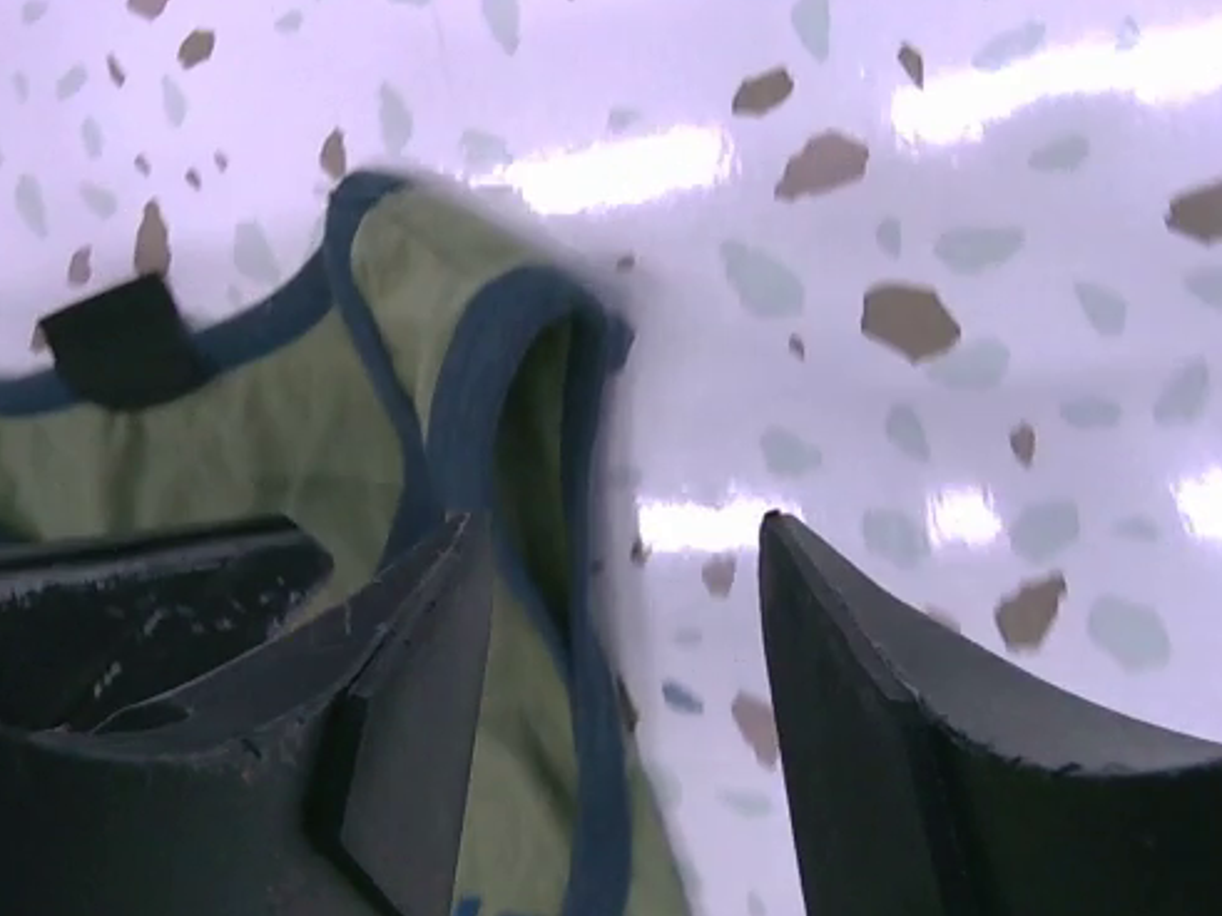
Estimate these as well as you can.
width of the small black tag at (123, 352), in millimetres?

I'd estimate 40 millimetres.

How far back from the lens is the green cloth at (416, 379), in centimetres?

It's 22.4 centimetres away.

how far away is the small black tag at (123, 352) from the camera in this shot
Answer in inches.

Around 11.2 inches.

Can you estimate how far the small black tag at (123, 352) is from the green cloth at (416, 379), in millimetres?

approx 117 millimetres

